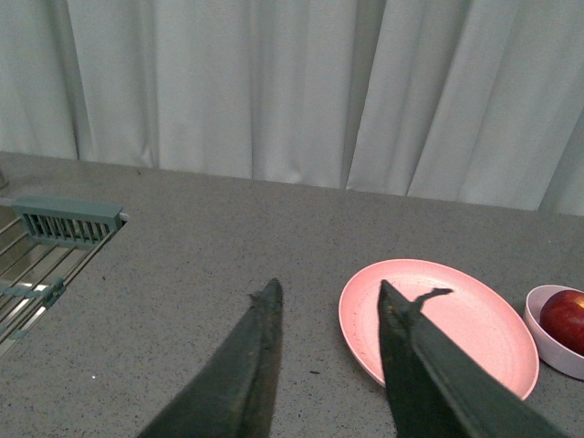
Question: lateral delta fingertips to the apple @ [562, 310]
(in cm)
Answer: right: 30.0 centimeters

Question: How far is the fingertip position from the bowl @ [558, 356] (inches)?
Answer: 17.4 inches

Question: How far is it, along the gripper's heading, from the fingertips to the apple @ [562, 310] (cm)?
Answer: 22.8 centimeters

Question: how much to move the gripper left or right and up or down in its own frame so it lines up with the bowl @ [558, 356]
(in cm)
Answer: right: 29.3 centimeters / down: 26.6 centimeters

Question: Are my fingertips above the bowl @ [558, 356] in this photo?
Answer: yes

